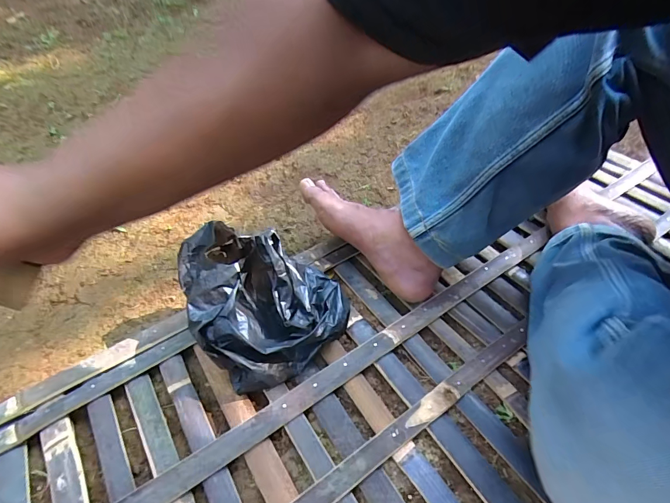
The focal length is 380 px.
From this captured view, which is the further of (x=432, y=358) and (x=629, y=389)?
(x=432, y=358)

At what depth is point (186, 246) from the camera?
0.465 m

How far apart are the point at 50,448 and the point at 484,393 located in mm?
492

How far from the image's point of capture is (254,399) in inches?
18.17

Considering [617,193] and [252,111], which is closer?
[252,111]

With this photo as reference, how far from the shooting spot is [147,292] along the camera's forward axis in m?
0.588

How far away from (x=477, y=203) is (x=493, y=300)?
0.176 m

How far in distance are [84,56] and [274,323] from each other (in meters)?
1.285

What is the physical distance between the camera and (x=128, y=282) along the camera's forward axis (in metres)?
0.597

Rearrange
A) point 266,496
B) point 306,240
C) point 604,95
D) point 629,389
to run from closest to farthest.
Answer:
point 629,389
point 604,95
point 266,496
point 306,240

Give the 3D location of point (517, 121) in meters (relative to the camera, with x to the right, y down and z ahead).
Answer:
(0.183, -0.131, 0.386)

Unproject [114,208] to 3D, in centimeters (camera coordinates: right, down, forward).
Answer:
(-14.1, -2.7, 24.5)

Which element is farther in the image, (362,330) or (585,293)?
(362,330)

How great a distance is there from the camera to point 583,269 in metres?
0.434

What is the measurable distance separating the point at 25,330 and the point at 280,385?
39.3 cm

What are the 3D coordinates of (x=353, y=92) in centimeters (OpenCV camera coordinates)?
(1.2, -10.5, 25.4)

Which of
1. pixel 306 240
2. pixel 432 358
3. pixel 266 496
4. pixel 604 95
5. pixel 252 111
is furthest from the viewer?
pixel 306 240

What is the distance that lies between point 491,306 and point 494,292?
2.7cm

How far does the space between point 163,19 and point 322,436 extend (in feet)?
5.675

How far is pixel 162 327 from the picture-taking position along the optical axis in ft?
1.668

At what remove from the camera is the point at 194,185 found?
261 mm

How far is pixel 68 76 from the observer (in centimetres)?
116.4

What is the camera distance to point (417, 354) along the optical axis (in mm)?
491
